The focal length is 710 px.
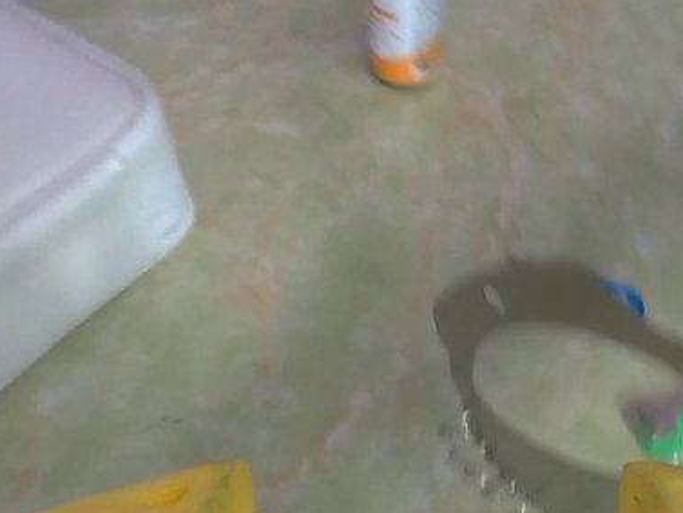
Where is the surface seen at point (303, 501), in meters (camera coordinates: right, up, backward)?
(-0.017, -0.115, -0.344)

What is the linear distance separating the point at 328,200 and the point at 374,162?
4.6 cm

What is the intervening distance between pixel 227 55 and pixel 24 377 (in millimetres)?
293

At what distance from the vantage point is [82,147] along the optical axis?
374 mm

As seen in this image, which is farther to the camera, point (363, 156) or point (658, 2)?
point (658, 2)

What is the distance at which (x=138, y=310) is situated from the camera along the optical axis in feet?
1.378

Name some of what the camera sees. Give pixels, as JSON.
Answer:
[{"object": "blue key", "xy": [624, 294]}]

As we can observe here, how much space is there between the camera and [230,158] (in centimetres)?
49.5

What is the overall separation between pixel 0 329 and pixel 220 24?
0.331 meters

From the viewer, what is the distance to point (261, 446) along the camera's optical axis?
0.362m

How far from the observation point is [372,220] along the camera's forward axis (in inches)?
17.83

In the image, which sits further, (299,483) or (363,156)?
(363,156)

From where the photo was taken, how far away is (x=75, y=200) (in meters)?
0.365

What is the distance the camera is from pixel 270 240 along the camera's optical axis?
44.7 cm

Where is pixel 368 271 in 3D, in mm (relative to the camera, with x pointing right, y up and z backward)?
(17, -8, -428)

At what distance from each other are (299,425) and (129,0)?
433 mm

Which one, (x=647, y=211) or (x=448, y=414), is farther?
(x=647, y=211)

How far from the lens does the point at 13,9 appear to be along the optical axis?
1.500ft
